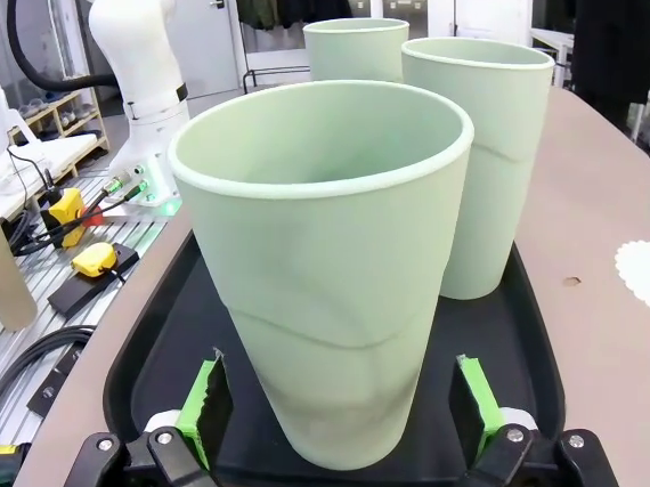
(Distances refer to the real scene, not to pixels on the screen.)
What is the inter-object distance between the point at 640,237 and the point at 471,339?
8.80 inches

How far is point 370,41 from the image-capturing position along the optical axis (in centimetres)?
27.6

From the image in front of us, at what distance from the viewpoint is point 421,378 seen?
0.733ft

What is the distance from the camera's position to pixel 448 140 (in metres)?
0.118

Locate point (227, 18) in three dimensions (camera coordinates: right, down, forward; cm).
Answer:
(-94.6, -217.4, 351.1)

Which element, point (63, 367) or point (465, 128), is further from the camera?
point (63, 367)

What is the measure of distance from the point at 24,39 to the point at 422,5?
11.336 ft

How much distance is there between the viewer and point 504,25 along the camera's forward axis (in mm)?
3325

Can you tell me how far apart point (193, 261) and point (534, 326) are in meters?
0.258

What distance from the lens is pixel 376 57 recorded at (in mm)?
284

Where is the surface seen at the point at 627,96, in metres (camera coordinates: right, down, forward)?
(1.441, -0.714, 1.503)

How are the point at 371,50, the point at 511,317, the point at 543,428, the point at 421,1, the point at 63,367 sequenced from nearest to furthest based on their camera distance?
the point at 543,428
the point at 511,317
the point at 371,50
the point at 63,367
the point at 421,1

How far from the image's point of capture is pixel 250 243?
9.1cm

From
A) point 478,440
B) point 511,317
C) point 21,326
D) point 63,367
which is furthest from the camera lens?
point 21,326

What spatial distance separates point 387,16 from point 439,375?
3.940 m

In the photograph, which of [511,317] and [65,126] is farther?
[65,126]

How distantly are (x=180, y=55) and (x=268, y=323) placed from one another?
435.4cm

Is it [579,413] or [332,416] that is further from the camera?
[579,413]

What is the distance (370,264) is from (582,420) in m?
0.189

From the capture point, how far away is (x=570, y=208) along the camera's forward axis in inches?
13.85

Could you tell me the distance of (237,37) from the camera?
361.7 centimetres

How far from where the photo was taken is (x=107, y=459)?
0.267 feet

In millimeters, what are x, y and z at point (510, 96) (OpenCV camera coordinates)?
(88, -70, 174)
